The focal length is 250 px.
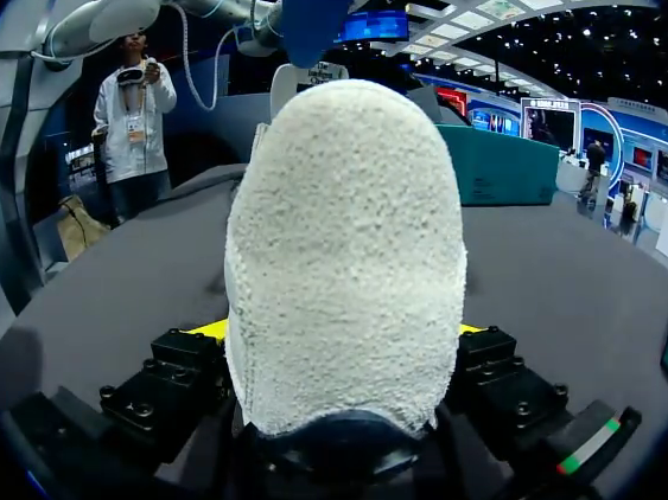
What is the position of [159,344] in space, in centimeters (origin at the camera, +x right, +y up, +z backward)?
(-5.9, -3.4, -6.6)

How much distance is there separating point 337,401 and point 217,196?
1.632ft

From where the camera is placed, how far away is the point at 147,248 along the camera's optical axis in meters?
0.26

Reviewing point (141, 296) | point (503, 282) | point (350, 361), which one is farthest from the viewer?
point (503, 282)

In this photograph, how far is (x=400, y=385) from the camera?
0.171 ft

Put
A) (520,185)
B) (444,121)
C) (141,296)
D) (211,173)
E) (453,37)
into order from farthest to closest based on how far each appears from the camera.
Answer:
(453,37), (444,121), (211,173), (520,185), (141,296)

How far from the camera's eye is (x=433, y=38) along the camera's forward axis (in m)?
4.39

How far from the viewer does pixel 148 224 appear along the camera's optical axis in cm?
32.8

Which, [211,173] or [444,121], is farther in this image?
[444,121]

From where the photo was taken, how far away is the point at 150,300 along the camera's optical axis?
0.561 ft

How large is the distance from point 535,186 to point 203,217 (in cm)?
64.3

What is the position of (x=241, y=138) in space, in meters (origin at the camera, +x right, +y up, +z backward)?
(-0.947, 1.124, -2.256)

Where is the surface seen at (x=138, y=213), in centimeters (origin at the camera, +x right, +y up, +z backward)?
(-38.0, 6.1, -37.7)

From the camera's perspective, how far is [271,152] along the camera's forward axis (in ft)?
0.18

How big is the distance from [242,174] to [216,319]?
0.59 m

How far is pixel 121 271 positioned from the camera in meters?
0.20

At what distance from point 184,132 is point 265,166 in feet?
9.38

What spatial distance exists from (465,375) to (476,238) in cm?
26.3

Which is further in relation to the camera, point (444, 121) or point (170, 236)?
point (444, 121)

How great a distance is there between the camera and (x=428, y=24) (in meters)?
3.88

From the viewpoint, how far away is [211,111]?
2.09 meters

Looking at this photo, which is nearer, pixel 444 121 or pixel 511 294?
pixel 511 294

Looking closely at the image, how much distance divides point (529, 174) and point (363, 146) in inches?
20.87
